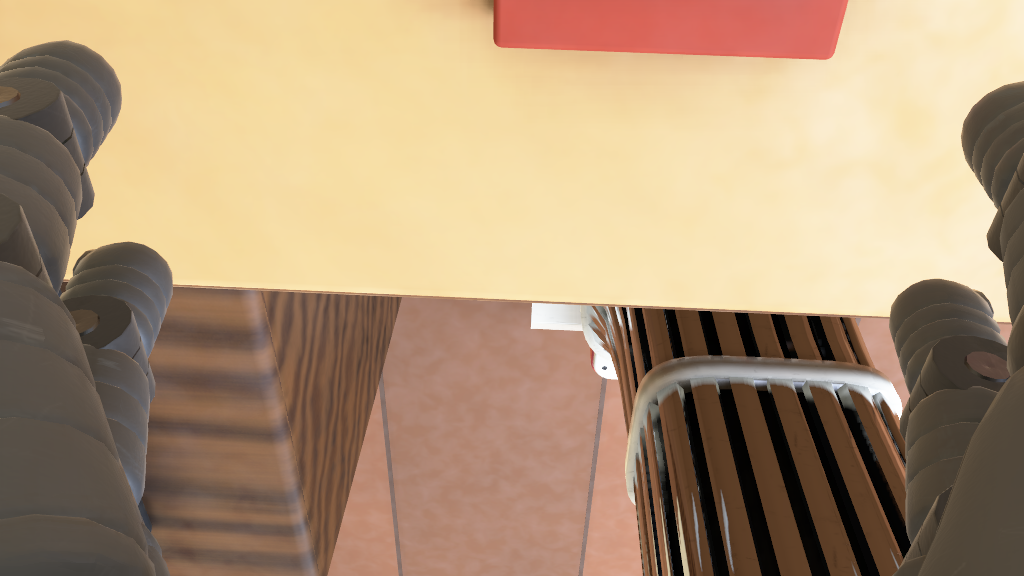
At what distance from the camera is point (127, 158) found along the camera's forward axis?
0.351 meters

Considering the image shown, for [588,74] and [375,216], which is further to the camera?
[375,216]

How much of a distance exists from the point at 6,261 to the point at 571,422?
5.382ft

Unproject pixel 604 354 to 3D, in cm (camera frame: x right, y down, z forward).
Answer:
(14.4, 10.4, 122.6)

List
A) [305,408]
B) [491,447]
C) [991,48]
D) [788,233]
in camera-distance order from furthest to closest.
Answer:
[491,447]
[305,408]
[788,233]
[991,48]

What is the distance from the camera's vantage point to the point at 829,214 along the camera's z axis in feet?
1.151

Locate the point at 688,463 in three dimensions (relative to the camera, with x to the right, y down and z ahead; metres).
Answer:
(0.153, 0.152, 0.683)

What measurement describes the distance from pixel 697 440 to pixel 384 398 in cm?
103.3

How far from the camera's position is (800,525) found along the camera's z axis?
2.119ft

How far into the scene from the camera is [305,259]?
378mm

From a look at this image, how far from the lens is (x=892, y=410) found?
0.752 m

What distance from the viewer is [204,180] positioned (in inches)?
13.99

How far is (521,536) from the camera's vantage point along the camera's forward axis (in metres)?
1.914

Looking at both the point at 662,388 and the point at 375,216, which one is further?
the point at 662,388

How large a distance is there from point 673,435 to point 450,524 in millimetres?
1293

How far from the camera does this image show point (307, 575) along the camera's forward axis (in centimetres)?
70.3

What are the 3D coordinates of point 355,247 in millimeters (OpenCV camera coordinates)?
(-74, -19, 373)

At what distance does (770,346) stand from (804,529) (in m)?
0.207

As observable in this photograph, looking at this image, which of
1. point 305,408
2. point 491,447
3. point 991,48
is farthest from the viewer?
point 491,447

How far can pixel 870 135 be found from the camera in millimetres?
328

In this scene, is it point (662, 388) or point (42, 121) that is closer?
point (42, 121)

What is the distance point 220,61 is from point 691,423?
56.2 cm

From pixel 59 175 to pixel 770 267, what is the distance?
1.065ft
